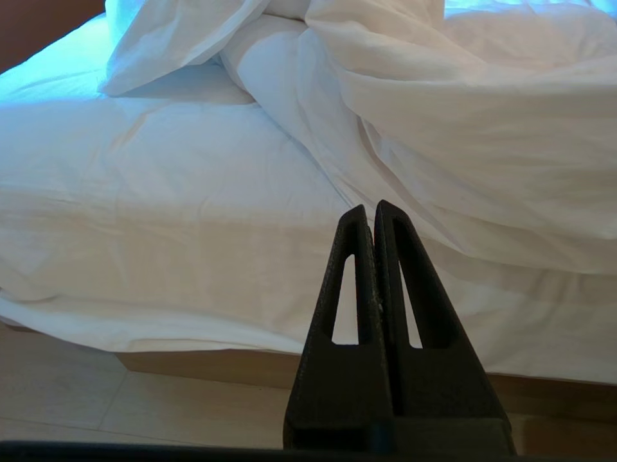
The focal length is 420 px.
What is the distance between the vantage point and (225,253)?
0.520 meters

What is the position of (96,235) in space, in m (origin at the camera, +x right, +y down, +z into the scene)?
(-0.269, 0.006, 0.551)

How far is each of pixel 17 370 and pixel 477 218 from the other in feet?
3.495

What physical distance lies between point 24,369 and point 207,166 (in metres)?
0.806

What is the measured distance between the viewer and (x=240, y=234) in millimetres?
495

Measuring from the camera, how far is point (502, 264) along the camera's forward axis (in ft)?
1.425

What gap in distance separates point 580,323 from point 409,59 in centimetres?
37.8

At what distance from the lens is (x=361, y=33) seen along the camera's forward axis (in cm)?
29.6

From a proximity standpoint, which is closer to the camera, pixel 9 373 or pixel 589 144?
pixel 589 144

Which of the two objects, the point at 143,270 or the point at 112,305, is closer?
the point at 143,270

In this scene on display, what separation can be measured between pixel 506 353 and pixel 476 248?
21.1cm

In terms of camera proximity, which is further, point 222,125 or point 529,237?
point 222,125

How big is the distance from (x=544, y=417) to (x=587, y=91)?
0.747m

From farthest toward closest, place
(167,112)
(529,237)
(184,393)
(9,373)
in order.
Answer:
1. (9,373)
2. (184,393)
3. (167,112)
4. (529,237)

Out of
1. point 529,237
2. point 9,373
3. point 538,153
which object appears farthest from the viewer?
point 9,373

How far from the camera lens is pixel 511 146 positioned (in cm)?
26.2

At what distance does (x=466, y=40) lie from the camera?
0.608 m

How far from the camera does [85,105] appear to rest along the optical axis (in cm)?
62.6

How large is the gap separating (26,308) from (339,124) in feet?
1.922

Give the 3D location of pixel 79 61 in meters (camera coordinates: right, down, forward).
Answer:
(-0.398, -0.296, 0.760)

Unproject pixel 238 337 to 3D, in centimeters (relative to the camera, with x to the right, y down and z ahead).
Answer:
(-9.9, 15.2, 60.5)

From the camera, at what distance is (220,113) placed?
0.567 meters

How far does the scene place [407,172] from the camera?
0.370m
